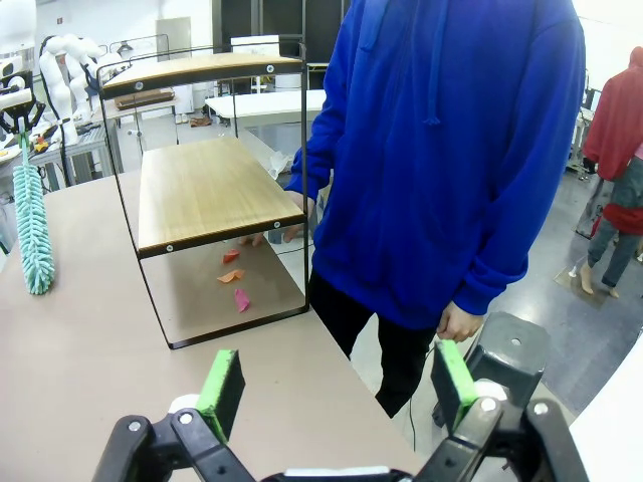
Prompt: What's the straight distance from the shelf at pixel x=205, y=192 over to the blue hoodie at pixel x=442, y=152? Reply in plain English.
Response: Around 12.8 in, point to point.

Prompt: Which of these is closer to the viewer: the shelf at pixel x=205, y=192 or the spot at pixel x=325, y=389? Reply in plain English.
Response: Pretty sure it's the spot at pixel x=325, y=389.

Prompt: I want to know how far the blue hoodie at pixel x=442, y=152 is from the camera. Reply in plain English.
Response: Estimated at 17.5 in.

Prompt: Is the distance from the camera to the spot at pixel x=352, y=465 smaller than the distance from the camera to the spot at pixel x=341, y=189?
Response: Yes.

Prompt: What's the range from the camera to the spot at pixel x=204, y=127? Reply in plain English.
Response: Depth: 183.2 in.

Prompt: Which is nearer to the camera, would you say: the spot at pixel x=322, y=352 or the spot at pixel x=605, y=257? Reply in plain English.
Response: The spot at pixel x=322, y=352 is closer.

